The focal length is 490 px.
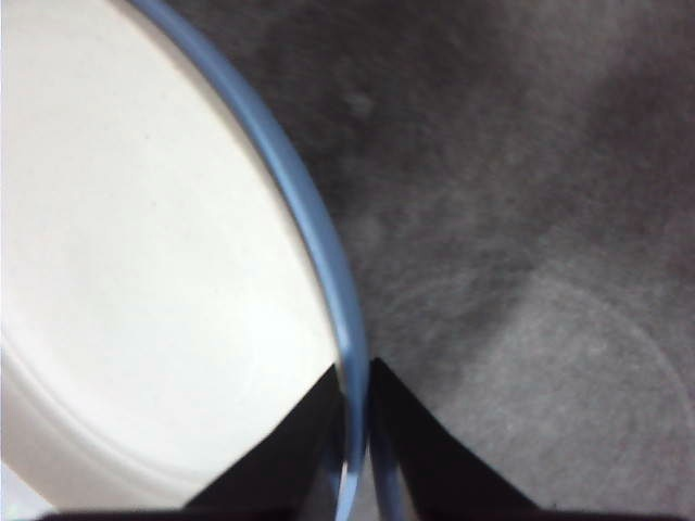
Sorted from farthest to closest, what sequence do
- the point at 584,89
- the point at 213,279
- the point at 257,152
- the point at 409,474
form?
the point at 213,279 → the point at 584,89 → the point at 257,152 → the point at 409,474

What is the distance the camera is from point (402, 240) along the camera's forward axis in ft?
0.524

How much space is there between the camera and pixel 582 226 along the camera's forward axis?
5.40 inches

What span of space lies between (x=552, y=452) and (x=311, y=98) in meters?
0.139

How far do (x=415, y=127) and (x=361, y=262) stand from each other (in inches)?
1.91

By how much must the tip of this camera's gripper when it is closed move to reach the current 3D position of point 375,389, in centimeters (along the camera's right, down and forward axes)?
(0.3, -0.2, -1.8)

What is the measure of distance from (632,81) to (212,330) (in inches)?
5.52

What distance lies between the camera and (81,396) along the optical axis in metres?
0.211

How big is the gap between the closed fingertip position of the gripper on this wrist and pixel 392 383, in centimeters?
1.8

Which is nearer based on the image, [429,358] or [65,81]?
[65,81]

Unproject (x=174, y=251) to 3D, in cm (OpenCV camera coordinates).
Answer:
(-5.7, -0.2, 15.3)

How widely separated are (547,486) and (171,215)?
149 millimetres

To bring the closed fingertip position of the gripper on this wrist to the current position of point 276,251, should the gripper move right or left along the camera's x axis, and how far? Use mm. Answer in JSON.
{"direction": "left", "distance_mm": 23}

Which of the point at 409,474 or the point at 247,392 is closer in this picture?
the point at 409,474

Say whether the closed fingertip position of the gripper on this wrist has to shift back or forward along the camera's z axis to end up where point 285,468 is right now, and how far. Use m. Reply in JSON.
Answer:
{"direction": "back", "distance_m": 0.047}

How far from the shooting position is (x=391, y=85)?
14.8 cm

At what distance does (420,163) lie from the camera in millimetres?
150

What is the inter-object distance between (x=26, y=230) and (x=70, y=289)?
2.5 cm

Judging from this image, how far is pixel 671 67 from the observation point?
0.119m

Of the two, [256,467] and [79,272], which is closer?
[256,467]

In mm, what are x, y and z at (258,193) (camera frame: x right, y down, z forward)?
(-25, -17, 127)

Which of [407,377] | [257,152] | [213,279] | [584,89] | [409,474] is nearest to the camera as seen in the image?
[409,474]

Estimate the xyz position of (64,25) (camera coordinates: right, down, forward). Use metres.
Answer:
(-0.074, -0.059, 0.124)

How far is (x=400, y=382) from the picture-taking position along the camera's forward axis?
0.352 ft

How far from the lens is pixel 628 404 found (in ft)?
0.478

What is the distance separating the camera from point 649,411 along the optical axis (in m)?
0.144

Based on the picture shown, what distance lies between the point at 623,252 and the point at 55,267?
0.189 metres
